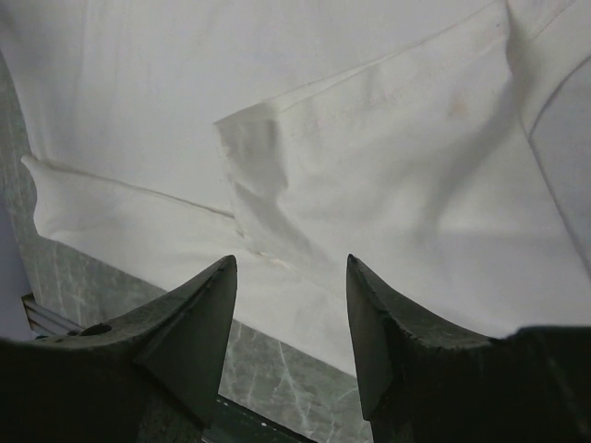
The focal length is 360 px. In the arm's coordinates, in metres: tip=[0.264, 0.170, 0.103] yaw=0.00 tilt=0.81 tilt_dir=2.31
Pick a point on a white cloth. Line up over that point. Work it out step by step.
White cloth: pixel (394, 161)
Going straight down, the gripper lands at: (382, 213)
Offset right in the image ≈ 0.005 m
Offset up in the image ≈ 0.031 m
Image right, in the arm's axes = (cos(yaw), sin(yaw)) = (cos(0.00), sin(0.00)) = (1.000, 0.000)
Image up, in the arm's axes = (-sin(yaw), cos(yaw)) = (0.000, 1.000)
Move = offset right * image right + offset up * image up = 0.005 * (1.000, 0.000) + 0.031 * (0.000, 1.000) = (0.005, 0.031) m
Goal = tip + move = (0.264, 0.170) + (0.005, 0.031) = (0.269, 0.201) m
Distance to move = sqrt(0.005^2 + 0.031^2) = 0.031 m
Lined up to begin with (within 0.02 m)? 0.031 >= 0.02, so no
